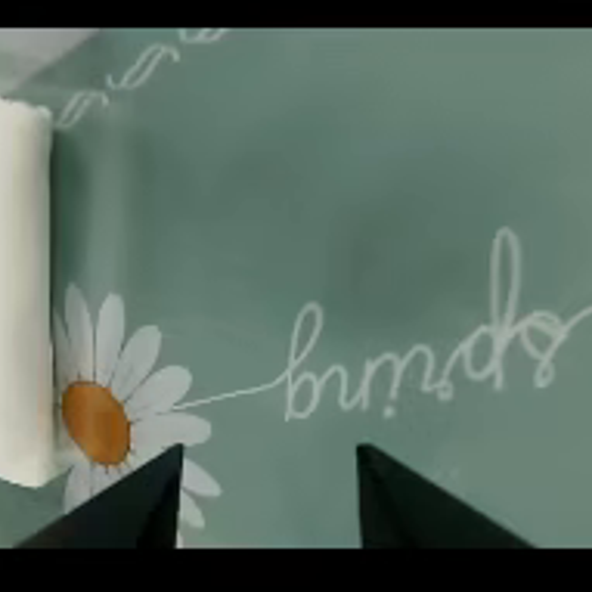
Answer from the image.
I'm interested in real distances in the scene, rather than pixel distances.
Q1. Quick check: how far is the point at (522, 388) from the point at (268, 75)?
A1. Close to 12.5 cm.

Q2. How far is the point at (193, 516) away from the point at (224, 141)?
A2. About 15.3 cm apart.

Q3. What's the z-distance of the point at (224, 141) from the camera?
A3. 24.3 cm from the camera.

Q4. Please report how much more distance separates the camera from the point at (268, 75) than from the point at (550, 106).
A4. 3.6 cm more distance.

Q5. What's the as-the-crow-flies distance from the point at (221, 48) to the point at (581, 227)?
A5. Looks like 12.6 cm.

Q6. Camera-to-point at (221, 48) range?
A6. 23.6 cm from the camera.

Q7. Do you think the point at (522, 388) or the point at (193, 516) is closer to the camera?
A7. The closer one is the point at (522, 388).

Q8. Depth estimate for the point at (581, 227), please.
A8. Somewhere near 19.6 cm.

